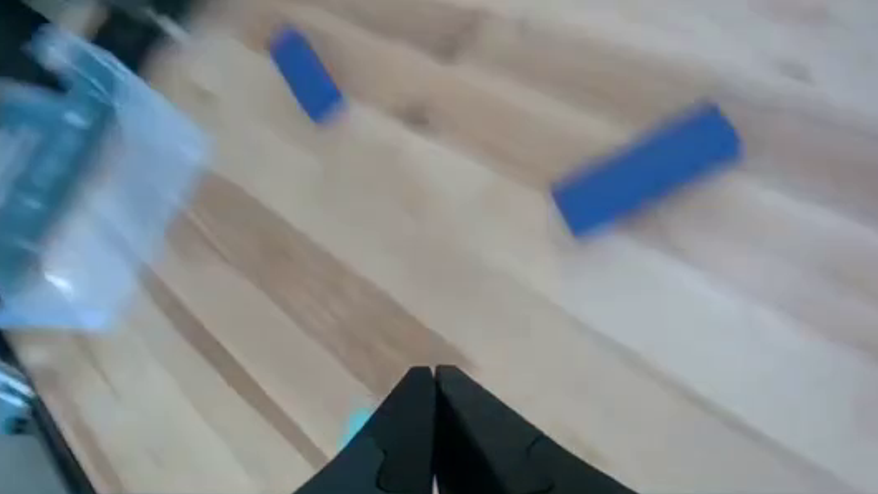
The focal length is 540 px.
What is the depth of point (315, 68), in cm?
35.2
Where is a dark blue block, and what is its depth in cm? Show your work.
Position in the image: (694, 145)
Opposite edges: (633, 143), (660, 196)
Size in pixels = sqrt((660 - 633)^2 + (196 - 143)^2) = 59 px
Physical size ≈ 2.7 cm
Distance = focal length * physical size / size in pixels = 540 * 2.7 / 59 = 24.7 cm
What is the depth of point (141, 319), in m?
0.40
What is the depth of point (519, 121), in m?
0.28
